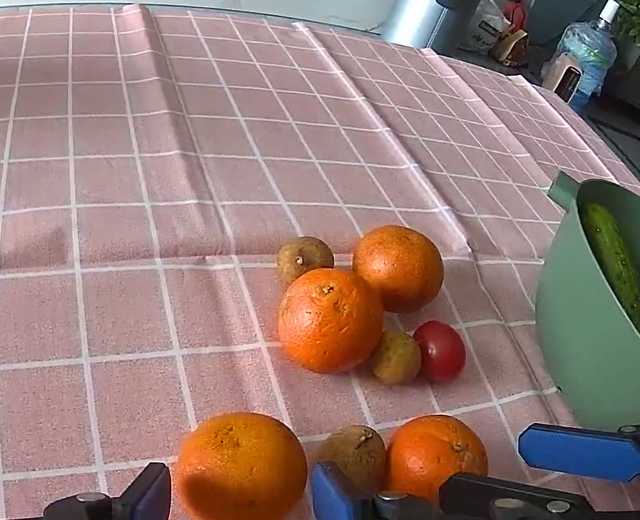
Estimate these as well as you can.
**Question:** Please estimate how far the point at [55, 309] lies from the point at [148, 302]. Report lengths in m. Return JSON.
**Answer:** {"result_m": 0.042}

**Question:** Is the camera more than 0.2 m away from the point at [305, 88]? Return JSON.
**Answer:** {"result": true}

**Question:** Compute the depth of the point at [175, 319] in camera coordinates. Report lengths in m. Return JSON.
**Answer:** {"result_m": 0.227}

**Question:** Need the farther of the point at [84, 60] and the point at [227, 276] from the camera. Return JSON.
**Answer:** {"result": "point at [84, 60]"}

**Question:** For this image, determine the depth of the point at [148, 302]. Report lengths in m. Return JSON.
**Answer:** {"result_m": 0.229}

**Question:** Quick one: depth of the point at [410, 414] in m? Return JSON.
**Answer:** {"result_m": 0.238}

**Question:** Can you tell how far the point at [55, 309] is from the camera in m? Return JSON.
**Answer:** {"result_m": 0.208}

